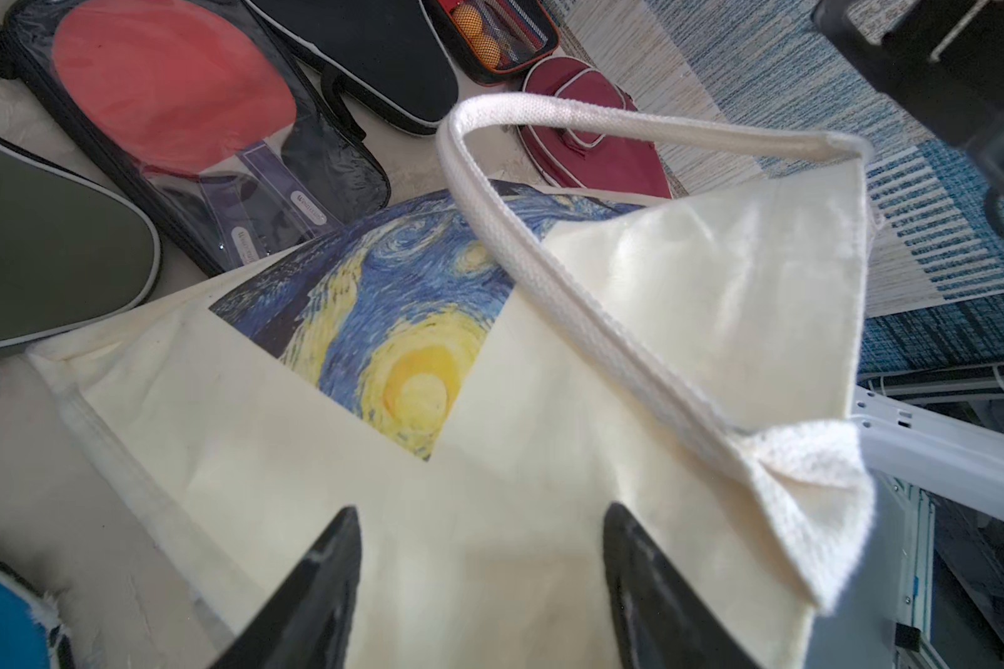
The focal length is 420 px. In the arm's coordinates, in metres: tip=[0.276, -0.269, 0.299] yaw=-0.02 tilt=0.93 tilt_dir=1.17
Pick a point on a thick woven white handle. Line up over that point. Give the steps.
Thick woven white handle: at (554, 283)
Spot straight below the gripper: (328, 477)
Offset right in the image ≈ 0.028 m
Offset up in the image ≈ 0.062 m
Image right, in the arm's axes = (cos(yaw), sin(yaw)) = (cos(-0.02), sin(-0.02)) = (1.000, -0.020)
Image up, in the arm's axes = (-sin(yaw), cos(yaw)) = (0.020, 1.000)
Move = offset right · image right + offset up · image up = 0.028 · (1.000, -0.020) + 0.062 · (0.020, 1.000) = (0.029, 0.061) m
New position = tip + move = (0.276, -0.269) + (0.029, 0.061) = (0.305, -0.208) m
Length of the move = √(0.029² + 0.061²) = 0.068 m
Lined up before moving (within 0.02 m)? 0.068 ≥ 0.02, so no
